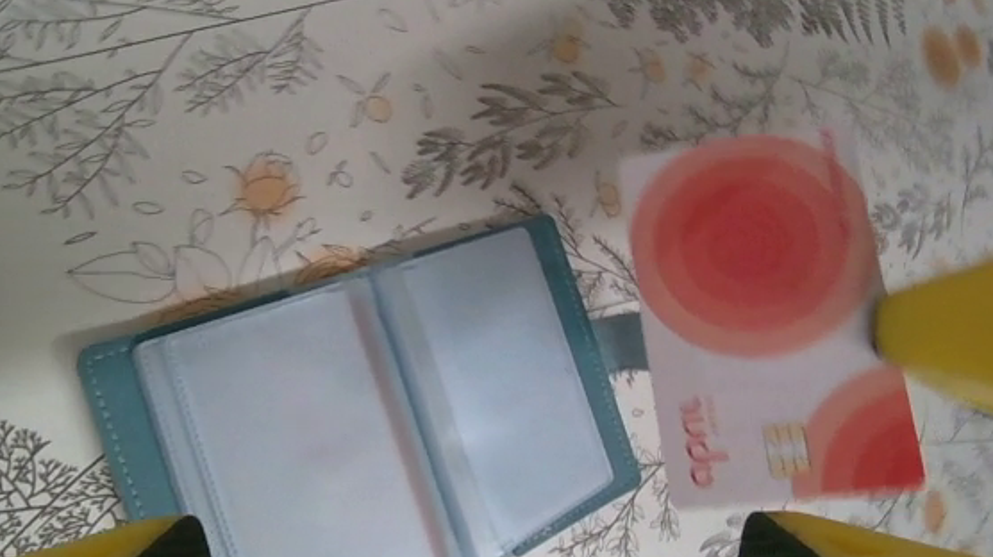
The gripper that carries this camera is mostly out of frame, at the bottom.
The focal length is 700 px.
[request] How far must I translate sideways so my jaws align with the card holder seen at 367,434, in centimetres?
[reply] About 2.9 cm left, I think.
[request] lateral offset of the pink-and-red card seen at 767,311 from the gripper fingers, in centimetres?
[reply] Roughly 6.8 cm right.
[request] Looking down the gripper's axis, how far ahead of the tips is the card holder seen at 367,434, in centimetres?
[reply] Approx. 9.4 cm.
